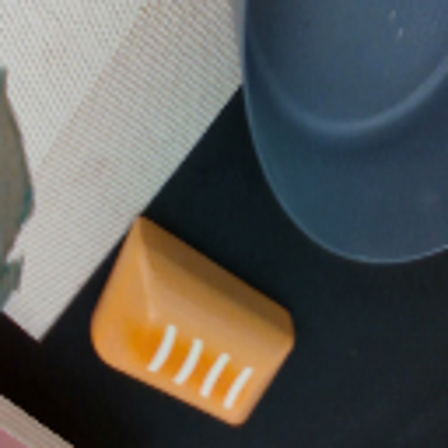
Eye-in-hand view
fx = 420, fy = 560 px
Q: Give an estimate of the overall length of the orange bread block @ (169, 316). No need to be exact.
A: Approximately 8 centimetres.
